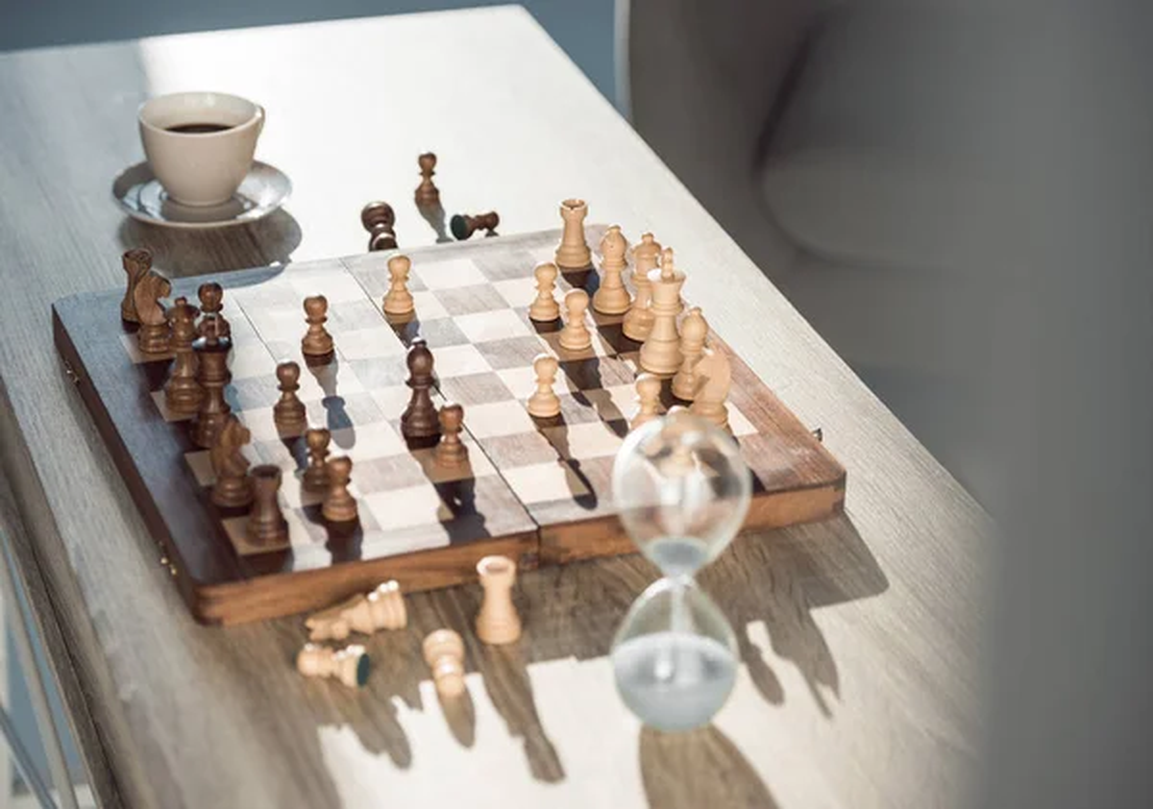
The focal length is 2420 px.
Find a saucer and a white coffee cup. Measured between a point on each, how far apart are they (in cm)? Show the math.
Saucer: at (223, 214), depth: about 182.0 cm
White coffee cup: at (202, 148), depth: about 178.7 cm
Gap in the image plane: about 4.7 cm
Depth gap = 182.0 - 178.7 = 3.3 cm
Straight-line distance = sqrt(gap in the image plane^2 + depth gap^2) = sqrt(4.7^2 + 3.3^2) = 5.7 cm
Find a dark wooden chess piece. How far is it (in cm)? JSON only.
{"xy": [185, 362], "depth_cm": 149.3}
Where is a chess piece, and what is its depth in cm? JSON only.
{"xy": [663, 319], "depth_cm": 155.4}
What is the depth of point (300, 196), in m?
1.861
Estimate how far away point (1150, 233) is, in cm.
69.6
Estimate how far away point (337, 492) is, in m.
1.363
